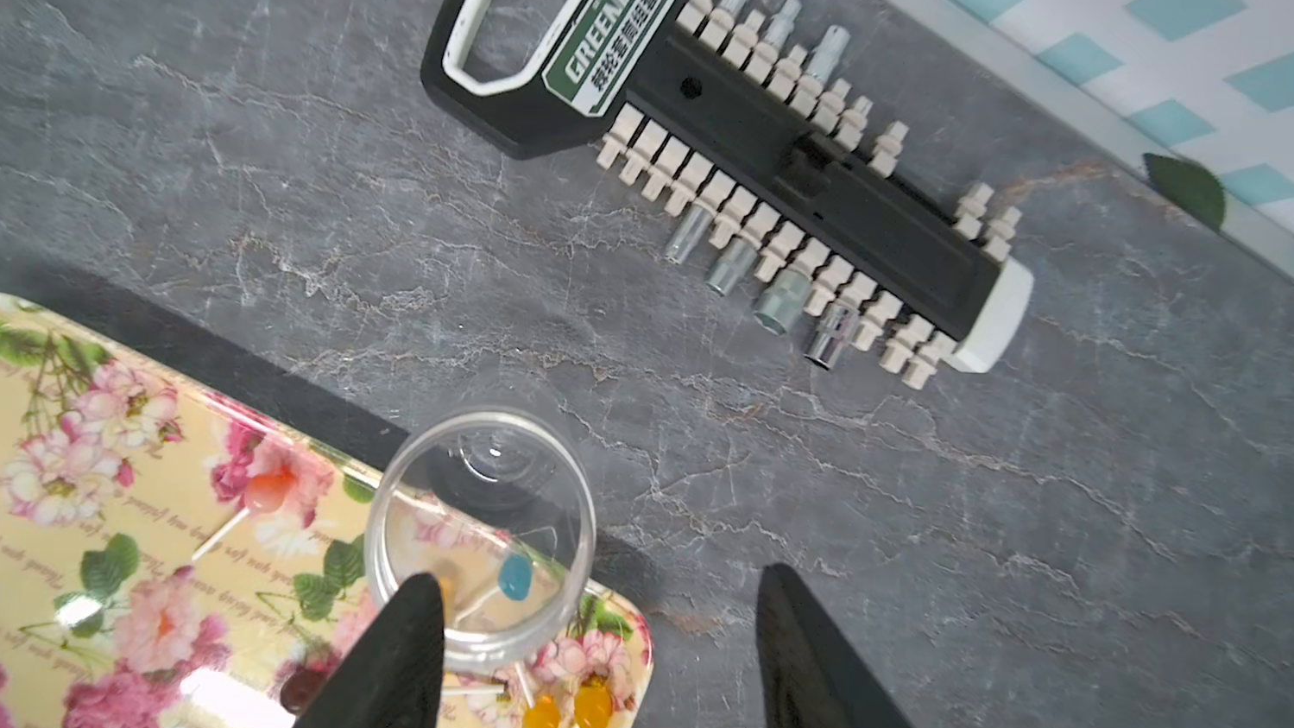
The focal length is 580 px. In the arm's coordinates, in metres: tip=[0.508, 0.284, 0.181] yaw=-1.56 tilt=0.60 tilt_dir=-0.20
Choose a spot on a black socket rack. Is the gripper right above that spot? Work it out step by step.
Black socket rack: at (719, 147)
Where the gripper would land: (544, 465)
Offset right in the picture ≈ 0.071 m
Offset up in the picture ≈ 0.126 m
Picture right, in the arm's axes = (cos(yaw), sin(yaw)) = (cos(-1.56), sin(-1.56)) = (0.011, -1.000)
Picture up, in the arm's axes = (-sin(yaw), cos(yaw)) = (1.000, 0.011)
Move = offset right × picture right + offset up × picture up = 0.071 × (0.011, -1.000) + 0.126 × (1.000, 0.011) = (0.127, -0.070) m
Target = tip + move = (0.508, 0.284) + (0.127, -0.070) = (0.635, 0.214) m
Length of the move = √(0.127² + (-0.070)²) = 0.145 m
Lined up (within 0.02 m)? 0.145 ≥ 0.02, so no
